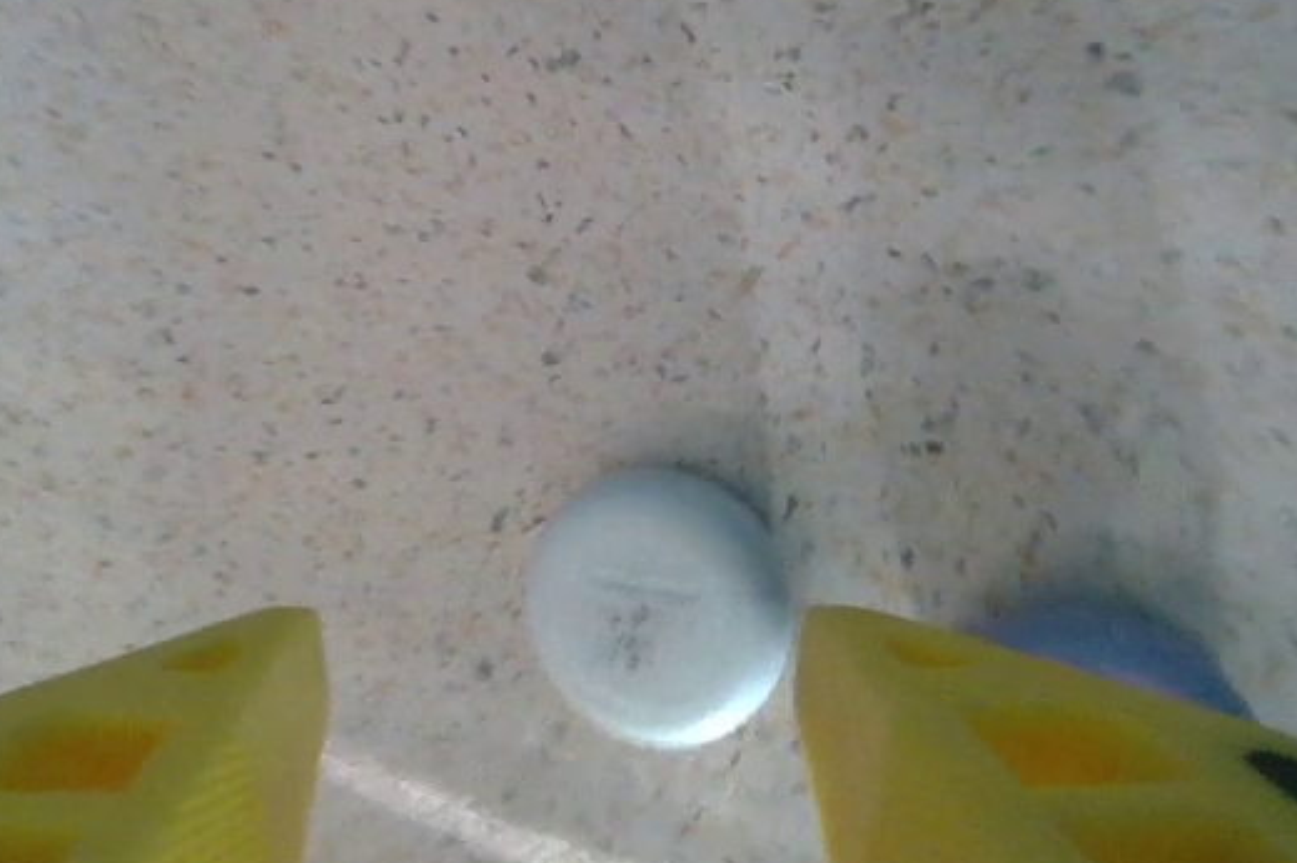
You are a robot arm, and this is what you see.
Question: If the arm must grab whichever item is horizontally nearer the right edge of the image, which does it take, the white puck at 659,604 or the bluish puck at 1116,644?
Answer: The bluish puck

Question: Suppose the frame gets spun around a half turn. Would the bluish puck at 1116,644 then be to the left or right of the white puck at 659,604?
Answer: Left

